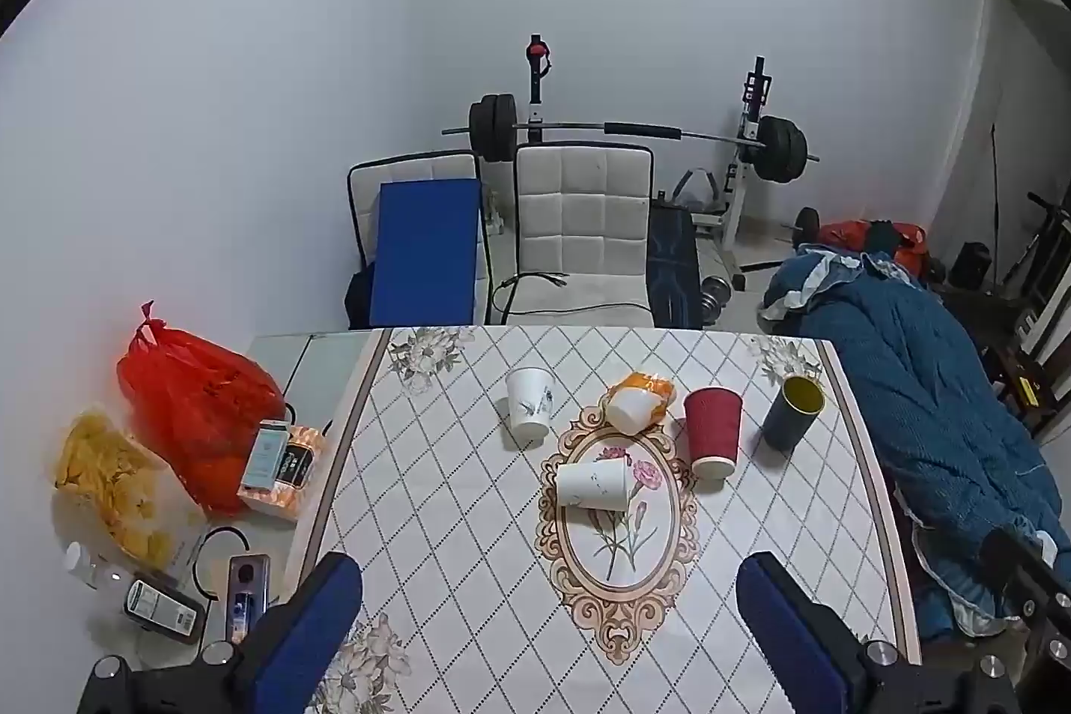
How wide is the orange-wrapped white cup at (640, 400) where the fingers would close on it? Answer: 10.2cm
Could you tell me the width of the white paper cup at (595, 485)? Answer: 5.7cm
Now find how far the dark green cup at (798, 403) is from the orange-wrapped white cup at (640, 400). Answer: 23.6cm
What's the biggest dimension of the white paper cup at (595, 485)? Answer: 8.6cm
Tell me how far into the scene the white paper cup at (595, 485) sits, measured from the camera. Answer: 54.6cm
